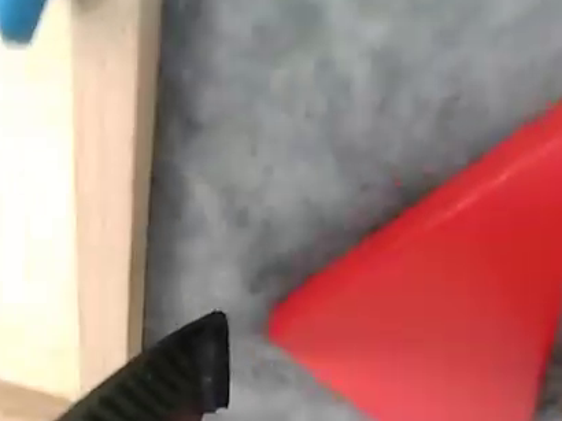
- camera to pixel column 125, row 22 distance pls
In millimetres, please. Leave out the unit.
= 85
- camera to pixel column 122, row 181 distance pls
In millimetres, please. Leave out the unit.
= 100
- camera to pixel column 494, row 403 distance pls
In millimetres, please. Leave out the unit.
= 116
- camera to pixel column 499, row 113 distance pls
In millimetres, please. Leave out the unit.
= 93
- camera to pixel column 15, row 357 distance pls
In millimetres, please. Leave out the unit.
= 142
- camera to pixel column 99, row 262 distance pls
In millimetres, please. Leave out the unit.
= 111
